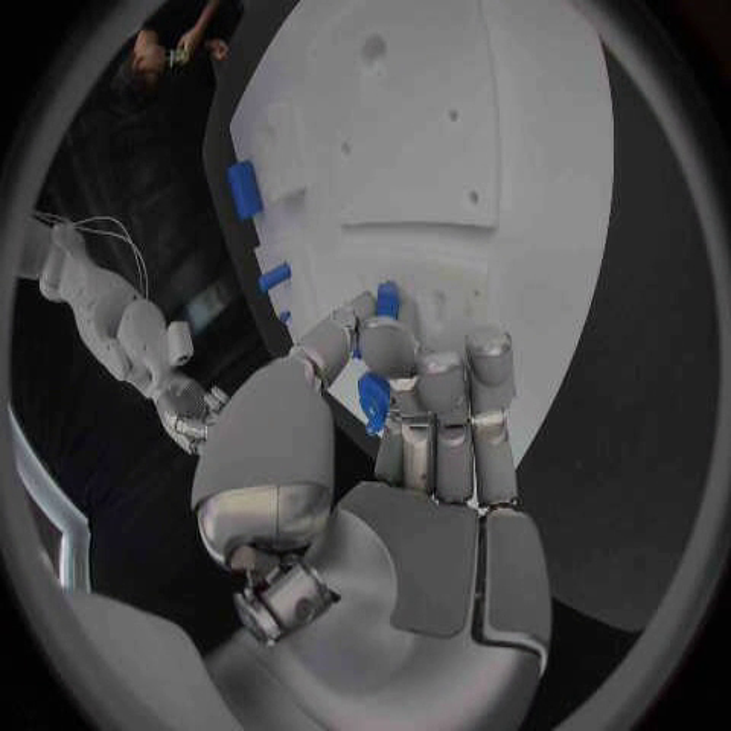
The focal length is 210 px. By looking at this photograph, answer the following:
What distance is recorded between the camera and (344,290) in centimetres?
17.8

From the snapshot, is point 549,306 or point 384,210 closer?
point 549,306

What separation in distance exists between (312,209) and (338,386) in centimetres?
20.3

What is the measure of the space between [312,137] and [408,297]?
127 mm

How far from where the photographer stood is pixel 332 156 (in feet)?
0.378

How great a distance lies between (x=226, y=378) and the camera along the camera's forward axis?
107.6cm

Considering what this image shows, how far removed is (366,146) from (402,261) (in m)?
0.061

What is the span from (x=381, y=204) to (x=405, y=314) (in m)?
0.059

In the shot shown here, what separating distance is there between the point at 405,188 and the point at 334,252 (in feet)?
0.295

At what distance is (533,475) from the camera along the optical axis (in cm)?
12.8

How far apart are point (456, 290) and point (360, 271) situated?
0.075m

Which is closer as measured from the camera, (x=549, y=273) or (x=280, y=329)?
(x=549, y=273)

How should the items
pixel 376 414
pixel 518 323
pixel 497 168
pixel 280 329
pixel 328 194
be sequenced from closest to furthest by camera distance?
pixel 497 168 < pixel 518 323 < pixel 328 194 < pixel 376 414 < pixel 280 329

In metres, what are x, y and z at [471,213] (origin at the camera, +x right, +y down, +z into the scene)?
(0.047, -0.056, 0.079)

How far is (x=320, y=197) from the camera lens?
0.148m

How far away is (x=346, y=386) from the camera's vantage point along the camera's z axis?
0.292 metres

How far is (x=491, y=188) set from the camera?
6.7 centimetres

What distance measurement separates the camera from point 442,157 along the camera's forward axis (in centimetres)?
7.4

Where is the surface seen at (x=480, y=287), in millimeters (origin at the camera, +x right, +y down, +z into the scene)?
(55, -31, 92)

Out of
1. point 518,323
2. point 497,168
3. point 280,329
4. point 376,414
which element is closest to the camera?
point 497,168

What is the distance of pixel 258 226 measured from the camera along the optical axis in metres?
0.260

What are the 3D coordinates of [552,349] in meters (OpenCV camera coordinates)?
(0.095, -0.007, 0.082)

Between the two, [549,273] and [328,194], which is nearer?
[549,273]
